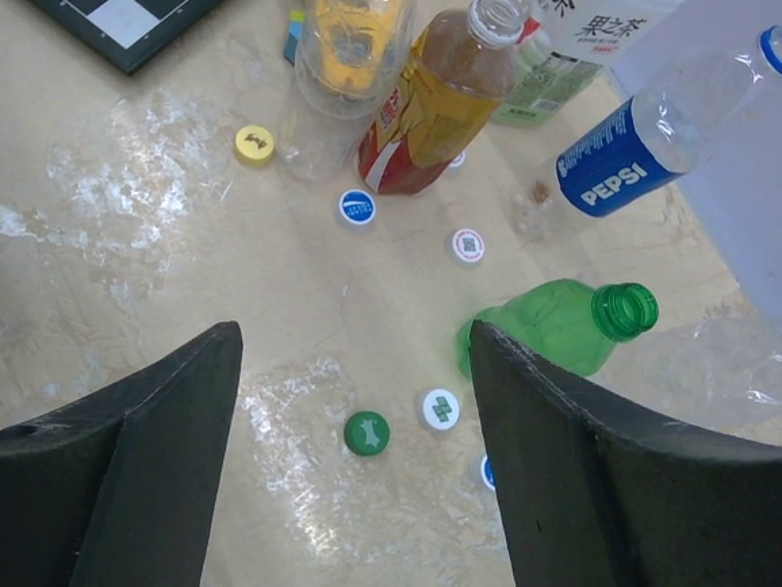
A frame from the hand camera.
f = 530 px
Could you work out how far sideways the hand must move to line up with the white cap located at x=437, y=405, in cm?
5.7 cm to the right

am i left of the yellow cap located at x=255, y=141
No

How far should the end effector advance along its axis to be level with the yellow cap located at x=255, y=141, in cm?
Roughly 24.7 cm

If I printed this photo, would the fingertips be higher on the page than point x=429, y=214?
No

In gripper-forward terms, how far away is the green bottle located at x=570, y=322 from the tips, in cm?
Roughly 8.9 cm

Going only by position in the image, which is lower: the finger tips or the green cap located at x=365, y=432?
The green cap located at x=365, y=432

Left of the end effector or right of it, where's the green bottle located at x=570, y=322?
Right

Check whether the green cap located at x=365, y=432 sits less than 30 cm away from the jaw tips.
Yes

